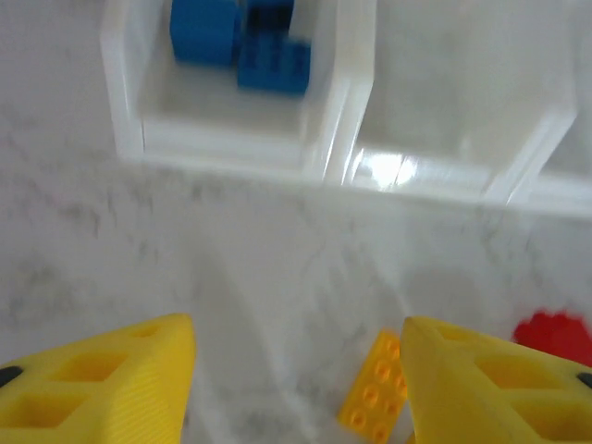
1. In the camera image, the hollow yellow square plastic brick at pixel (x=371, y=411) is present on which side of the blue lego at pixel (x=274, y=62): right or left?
right
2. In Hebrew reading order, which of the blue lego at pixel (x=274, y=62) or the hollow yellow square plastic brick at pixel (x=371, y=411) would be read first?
the hollow yellow square plastic brick
